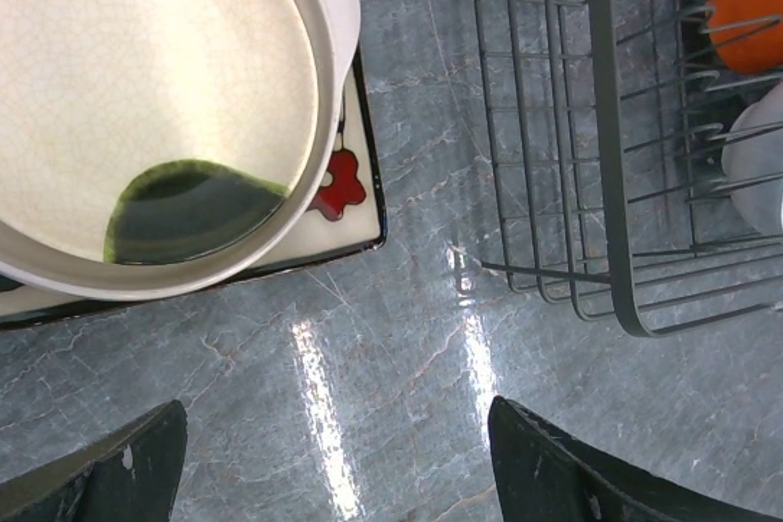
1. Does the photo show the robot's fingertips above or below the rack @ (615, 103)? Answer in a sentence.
The robot's fingertips appear below the rack @ (615, 103) in the photo.
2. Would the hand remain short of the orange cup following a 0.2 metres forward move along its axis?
yes
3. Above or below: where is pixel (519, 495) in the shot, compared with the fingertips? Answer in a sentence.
In the shot, pixel (519, 495) is below the fingertips.
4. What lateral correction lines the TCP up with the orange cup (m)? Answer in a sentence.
I'd say 0.284 metres right.
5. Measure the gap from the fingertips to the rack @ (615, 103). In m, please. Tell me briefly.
My estimate: 0.168 metres.
